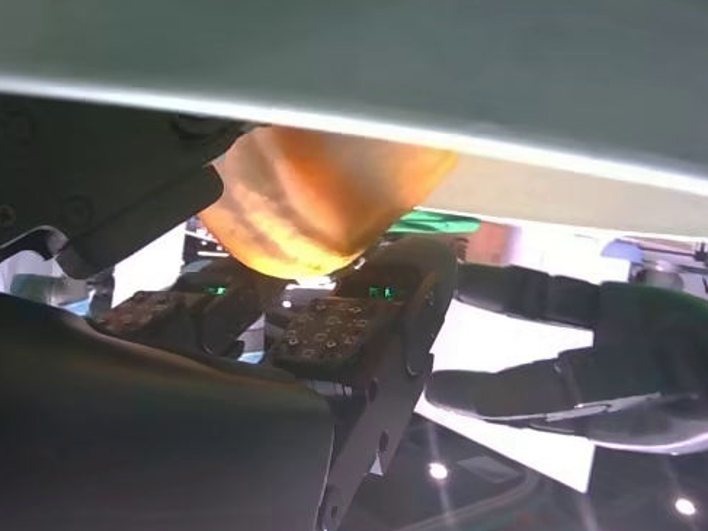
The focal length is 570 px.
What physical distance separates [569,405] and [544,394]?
11 mm

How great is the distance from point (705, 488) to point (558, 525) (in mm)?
1668

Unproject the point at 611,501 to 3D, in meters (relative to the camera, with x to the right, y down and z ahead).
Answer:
(2.005, 1.839, 4.548)

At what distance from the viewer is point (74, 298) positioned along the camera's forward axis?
54.62 inches

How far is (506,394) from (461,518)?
401.3 centimetres

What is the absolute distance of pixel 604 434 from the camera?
0.273m

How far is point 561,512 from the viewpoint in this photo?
428.5 cm

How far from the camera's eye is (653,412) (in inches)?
10.32

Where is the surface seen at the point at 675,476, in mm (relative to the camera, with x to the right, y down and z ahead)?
(2744, 1803, 5001)

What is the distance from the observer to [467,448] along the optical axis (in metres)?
5.007

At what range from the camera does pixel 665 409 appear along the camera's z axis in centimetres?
26.1

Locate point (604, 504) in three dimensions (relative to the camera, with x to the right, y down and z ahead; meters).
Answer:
(1.923, 1.838, 4.489)

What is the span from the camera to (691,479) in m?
5.004

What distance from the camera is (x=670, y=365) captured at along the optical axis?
0.853ft

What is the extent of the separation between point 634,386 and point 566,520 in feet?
15.018

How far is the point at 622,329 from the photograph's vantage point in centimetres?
27.5
